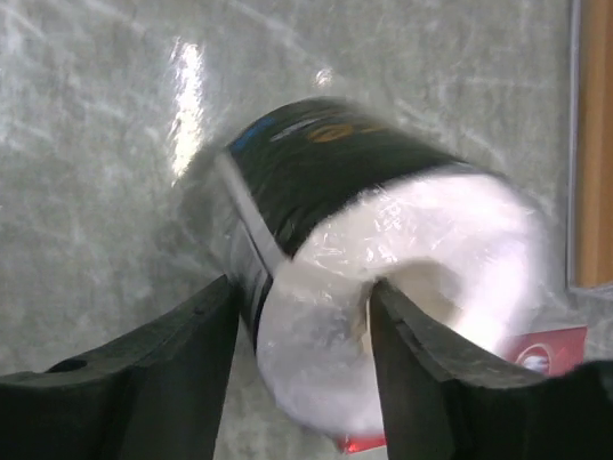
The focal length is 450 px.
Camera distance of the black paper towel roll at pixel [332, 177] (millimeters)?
136 millimeters from the camera.
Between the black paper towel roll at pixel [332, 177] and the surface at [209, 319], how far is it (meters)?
They're about 0.056 meters apart.
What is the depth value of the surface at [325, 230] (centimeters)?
12.1 centimeters, roughly.
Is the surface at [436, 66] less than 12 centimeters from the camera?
no
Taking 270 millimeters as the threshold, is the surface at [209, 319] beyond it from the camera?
no
